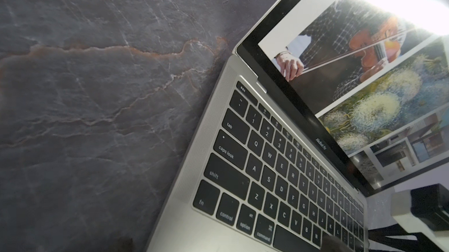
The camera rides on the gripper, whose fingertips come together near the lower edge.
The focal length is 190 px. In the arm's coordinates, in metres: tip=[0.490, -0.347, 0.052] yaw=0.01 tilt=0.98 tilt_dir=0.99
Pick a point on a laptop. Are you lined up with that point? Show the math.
Laptop: pixel (270, 188)
Going straight down, the gripper lands at: (193, 240)
Offset right in the image ~ 0.073 m
Offset up in the image ~ 0.030 m
Image right, in the arm's axes = (cos(yaw), sin(yaw)) = (cos(0.01), sin(0.01)) = (1.000, 0.010)
Image up, in the arm's axes = (-sin(yaw), cos(yaw)) = (-0.010, 1.000)
Move = offset right * image right + offset up * image up = 0.073 * (1.000, 0.010) + 0.030 * (-0.010, 1.000) = (0.073, 0.031) m
New position = tip + move = (0.490, -0.347) + (0.073, 0.031) = (0.563, -0.316) m
Distance to move = sqrt(0.073**2 + 0.031**2) = 0.079 m
Lined up (within 0.02 m)? 0.079 >= 0.02, so no
